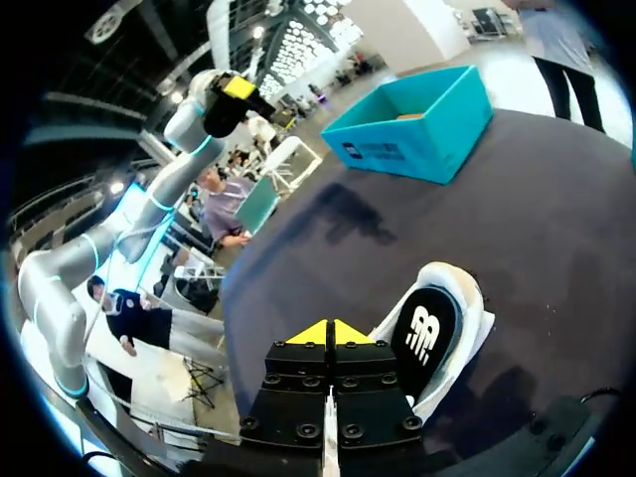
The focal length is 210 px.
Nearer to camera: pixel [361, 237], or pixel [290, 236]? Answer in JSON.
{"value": "pixel [361, 237]"}
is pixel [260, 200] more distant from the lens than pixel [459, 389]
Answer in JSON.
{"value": true}
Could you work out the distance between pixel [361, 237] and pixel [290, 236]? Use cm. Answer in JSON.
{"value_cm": 26.9}
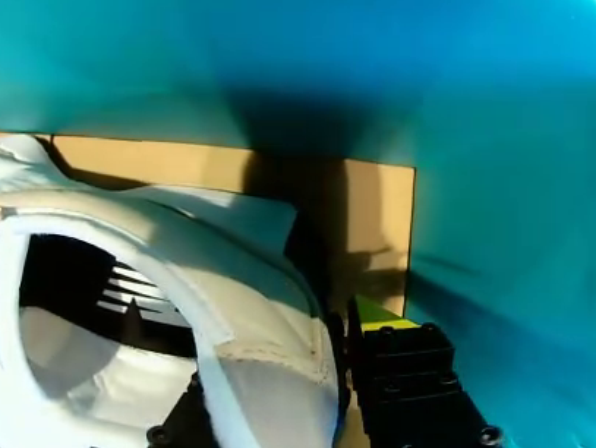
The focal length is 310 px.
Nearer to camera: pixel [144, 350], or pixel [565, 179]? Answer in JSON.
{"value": "pixel [565, 179]"}
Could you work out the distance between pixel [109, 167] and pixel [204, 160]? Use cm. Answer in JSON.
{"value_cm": 5.4}
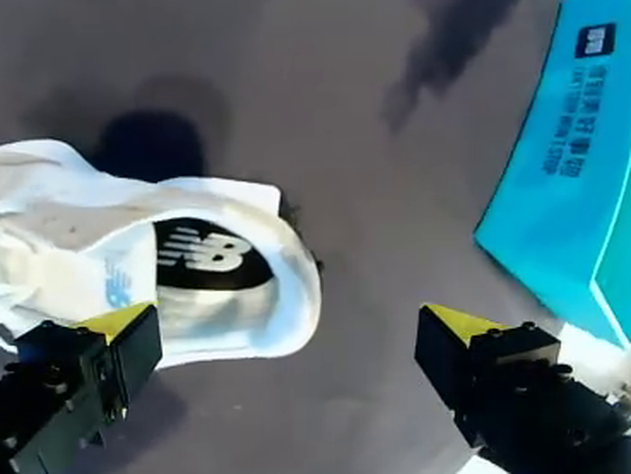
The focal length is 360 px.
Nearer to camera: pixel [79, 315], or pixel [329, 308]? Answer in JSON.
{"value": "pixel [79, 315]"}
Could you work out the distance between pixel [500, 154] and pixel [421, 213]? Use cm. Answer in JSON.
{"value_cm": 11.5}
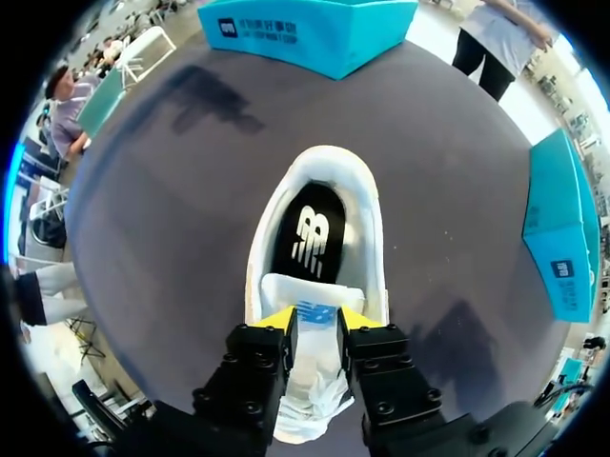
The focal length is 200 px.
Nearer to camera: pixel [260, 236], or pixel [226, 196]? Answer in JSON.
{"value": "pixel [260, 236]"}
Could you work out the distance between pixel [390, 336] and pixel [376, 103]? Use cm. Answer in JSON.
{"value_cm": 29.1}
